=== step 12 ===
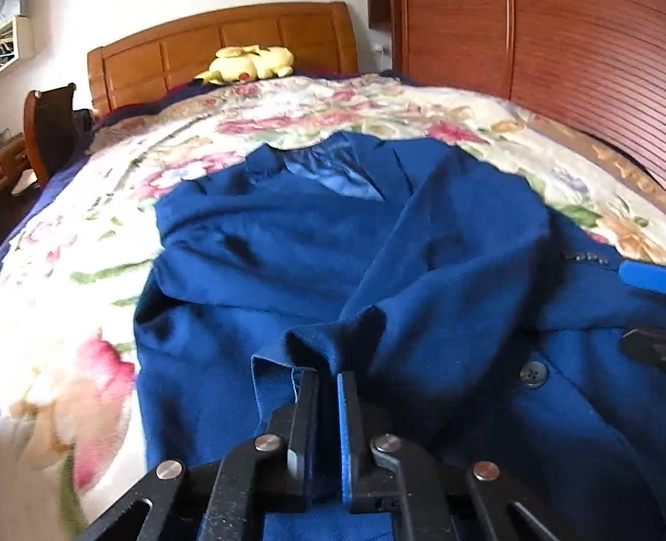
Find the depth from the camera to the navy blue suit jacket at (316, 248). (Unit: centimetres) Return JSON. {"answer_cm": 25.1}
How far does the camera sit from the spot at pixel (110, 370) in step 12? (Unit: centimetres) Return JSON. {"answer_cm": 18.2}
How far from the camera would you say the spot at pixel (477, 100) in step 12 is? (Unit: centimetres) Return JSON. {"answer_cm": 71.5}
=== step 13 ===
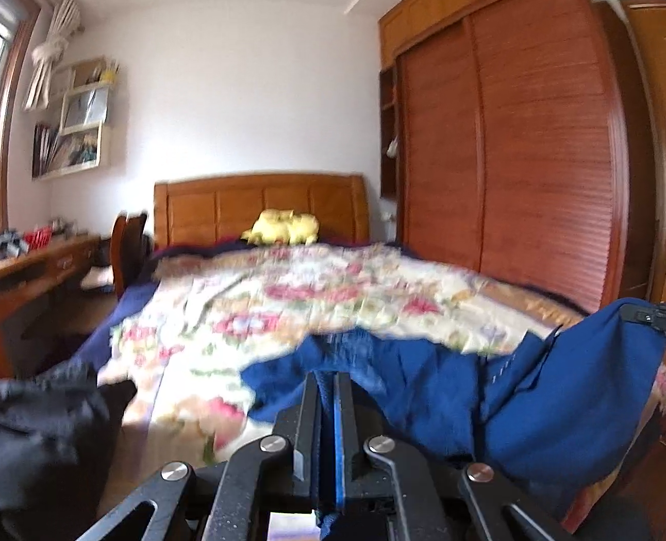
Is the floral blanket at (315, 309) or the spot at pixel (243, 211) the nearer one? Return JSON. {"answer": "floral blanket at (315, 309)"}
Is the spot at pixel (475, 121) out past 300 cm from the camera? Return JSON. {"answer": false}
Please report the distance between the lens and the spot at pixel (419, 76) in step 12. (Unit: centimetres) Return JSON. {"answer_cm": 129.7}
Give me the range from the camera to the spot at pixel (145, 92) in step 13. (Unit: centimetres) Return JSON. {"answer_cm": 162.7}
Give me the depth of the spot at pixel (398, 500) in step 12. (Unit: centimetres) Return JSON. {"answer_cm": 5.7}
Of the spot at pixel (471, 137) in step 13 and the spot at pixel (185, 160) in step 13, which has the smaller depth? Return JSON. {"answer": "spot at pixel (471, 137) in step 13"}
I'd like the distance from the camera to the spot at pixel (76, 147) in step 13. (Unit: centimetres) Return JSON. {"answer_cm": 139.3}
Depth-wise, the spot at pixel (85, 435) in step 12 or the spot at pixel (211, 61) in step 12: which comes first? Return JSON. {"answer": "spot at pixel (85, 435) in step 12"}
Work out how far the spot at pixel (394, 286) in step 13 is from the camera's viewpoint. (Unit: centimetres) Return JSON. {"answer_cm": 120.3}
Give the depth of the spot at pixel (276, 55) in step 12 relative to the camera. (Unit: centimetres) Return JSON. {"answer_cm": 123.5}
